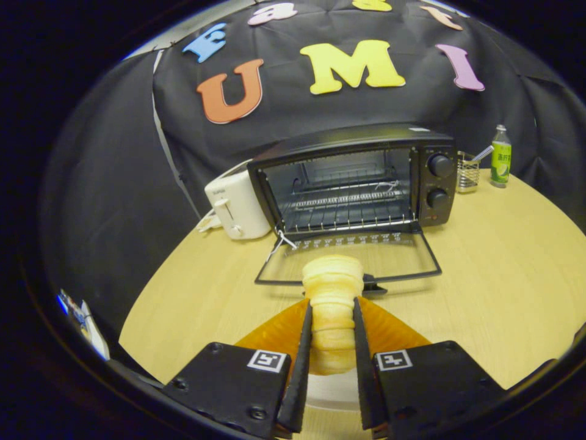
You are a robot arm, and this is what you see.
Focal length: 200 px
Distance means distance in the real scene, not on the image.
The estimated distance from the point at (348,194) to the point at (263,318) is 31.7 centimetres.
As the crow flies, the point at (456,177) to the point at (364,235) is 19.5 centimetres.
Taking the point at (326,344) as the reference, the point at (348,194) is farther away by 31.3 centimetres.
